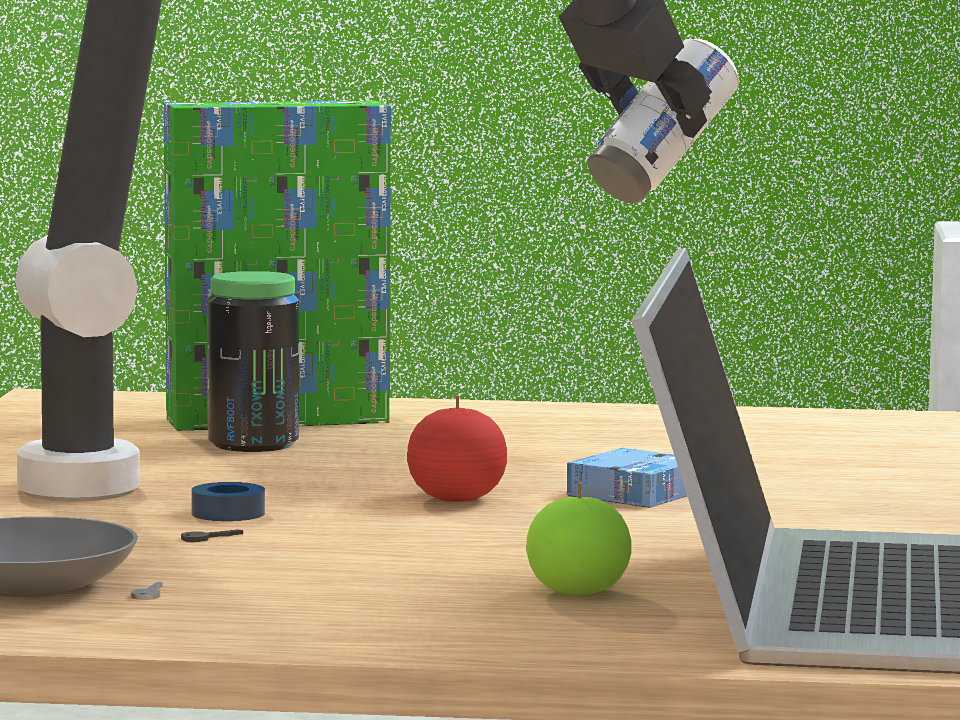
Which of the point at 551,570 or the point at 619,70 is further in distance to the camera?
the point at 619,70

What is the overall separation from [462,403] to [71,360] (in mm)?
542

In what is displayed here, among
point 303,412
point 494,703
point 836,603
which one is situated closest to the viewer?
point 494,703

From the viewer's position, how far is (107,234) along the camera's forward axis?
2.31 m

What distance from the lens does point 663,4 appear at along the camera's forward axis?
8.040 feet

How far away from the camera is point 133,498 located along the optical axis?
2333 millimetres

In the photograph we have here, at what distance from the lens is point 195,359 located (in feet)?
8.57

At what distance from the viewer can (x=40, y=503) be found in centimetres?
231.1

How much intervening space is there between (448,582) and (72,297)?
1.387 ft

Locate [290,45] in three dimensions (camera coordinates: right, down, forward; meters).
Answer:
(-0.342, -0.567, 5.418)

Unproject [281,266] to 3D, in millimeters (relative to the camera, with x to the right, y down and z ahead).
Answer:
(-173, -82, 2620)

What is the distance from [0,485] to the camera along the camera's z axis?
2379mm

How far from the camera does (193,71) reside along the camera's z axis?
5358mm

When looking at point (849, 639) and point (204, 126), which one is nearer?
point (849, 639)

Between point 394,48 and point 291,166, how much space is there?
2.91 metres

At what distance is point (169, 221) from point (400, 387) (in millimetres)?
2985

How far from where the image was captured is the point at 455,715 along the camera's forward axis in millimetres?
1836

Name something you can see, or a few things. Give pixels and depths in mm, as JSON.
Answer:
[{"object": "box", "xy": [290, 221], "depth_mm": 2616}]
